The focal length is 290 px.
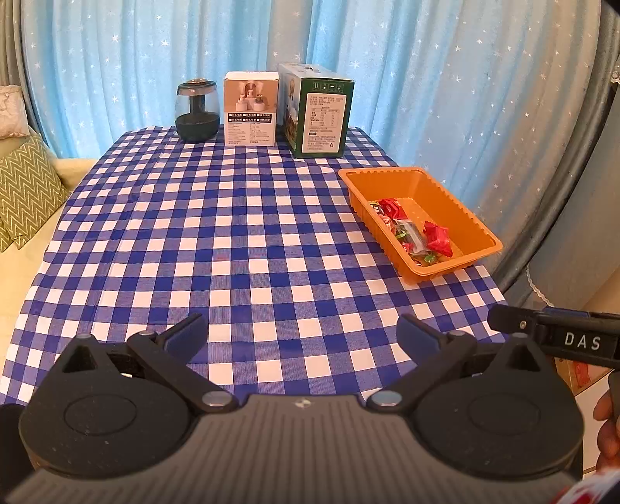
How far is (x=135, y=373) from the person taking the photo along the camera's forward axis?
0.08 meters

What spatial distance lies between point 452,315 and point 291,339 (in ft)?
0.80

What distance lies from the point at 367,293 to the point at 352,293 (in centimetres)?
2.4

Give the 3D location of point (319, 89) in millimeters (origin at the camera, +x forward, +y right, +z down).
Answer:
(574, 39, -344)

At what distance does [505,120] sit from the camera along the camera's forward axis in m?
0.85

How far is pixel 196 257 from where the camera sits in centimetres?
42.2

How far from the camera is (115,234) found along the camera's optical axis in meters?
0.43

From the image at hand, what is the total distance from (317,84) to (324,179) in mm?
215

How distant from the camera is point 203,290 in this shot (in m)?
0.38

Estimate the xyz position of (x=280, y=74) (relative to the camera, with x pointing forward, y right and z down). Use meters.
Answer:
(0.704, -0.059, -0.475)

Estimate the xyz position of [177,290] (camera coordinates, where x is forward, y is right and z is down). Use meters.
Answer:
(0.373, -0.173, 0.063)

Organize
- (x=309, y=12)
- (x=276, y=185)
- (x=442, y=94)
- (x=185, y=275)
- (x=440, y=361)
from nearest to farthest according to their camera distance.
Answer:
(x=440, y=361)
(x=185, y=275)
(x=276, y=185)
(x=309, y=12)
(x=442, y=94)

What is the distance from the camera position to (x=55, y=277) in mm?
345

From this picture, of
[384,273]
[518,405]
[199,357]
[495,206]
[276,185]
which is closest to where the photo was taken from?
[518,405]

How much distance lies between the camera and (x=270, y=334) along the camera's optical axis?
343mm

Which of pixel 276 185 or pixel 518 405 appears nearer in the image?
pixel 518 405

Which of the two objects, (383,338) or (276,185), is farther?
(276,185)

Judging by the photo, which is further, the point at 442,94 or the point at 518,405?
the point at 442,94

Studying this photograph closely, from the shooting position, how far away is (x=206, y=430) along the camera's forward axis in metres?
0.05

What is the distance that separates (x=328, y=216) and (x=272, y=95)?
351 millimetres

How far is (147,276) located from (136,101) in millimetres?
937

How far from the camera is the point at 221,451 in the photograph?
0.142 ft

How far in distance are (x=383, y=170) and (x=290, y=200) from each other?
197 mm
